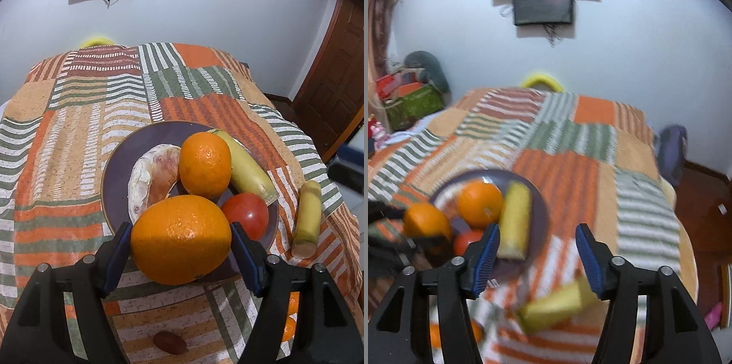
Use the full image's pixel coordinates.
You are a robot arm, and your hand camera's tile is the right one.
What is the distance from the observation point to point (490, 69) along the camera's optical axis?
1.12m

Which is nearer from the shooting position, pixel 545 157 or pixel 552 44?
pixel 545 157

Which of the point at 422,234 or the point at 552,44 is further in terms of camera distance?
the point at 552,44

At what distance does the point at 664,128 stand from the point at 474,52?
5.292 feet

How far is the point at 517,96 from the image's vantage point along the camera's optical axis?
51.9cm

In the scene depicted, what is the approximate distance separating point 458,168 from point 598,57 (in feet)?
3.79

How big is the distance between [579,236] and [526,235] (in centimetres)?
10.9

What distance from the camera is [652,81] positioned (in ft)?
3.05

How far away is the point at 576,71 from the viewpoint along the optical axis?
104.1 cm

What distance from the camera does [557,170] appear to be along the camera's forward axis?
1.031 ft

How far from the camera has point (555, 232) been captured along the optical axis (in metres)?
0.23

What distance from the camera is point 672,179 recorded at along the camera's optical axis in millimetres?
1035

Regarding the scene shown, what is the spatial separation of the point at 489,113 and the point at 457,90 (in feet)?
4.08

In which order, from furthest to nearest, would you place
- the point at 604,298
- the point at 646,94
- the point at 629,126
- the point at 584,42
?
the point at 646,94 → the point at 584,42 → the point at 629,126 → the point at 604,298

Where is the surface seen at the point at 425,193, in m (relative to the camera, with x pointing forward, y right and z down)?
(0.260, -0.228, 0.021)

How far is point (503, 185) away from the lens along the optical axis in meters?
0.27

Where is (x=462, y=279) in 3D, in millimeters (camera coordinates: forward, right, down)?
(62, -38, 44)

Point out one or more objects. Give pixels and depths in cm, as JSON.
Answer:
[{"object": "plate", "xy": [538, 207], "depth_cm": 24.7}, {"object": "green box", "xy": [412, 106], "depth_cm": 100.7}]
